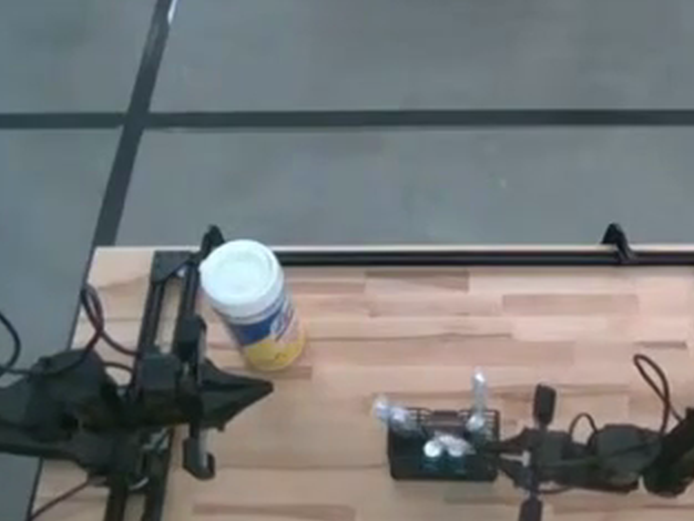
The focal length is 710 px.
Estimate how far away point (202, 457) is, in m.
0.746
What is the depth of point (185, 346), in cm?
80.2
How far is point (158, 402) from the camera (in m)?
0.735
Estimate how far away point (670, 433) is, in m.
0.845
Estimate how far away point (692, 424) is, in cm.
78.9
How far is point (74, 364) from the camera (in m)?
0.709
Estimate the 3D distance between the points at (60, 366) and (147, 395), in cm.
9.5
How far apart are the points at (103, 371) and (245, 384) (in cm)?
14.9
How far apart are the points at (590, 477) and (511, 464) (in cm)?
10.1
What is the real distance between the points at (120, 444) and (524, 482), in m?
0.525
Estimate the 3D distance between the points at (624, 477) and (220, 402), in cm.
47.4
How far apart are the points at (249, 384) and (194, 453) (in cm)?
9.9
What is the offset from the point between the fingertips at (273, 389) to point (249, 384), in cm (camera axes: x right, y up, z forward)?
-2.6, 0.5, -0.9
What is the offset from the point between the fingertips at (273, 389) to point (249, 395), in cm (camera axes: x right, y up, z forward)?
-2.4, -0.7, -1.4
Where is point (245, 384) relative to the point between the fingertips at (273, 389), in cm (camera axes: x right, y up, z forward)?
-3.0, 0.5, -1.0
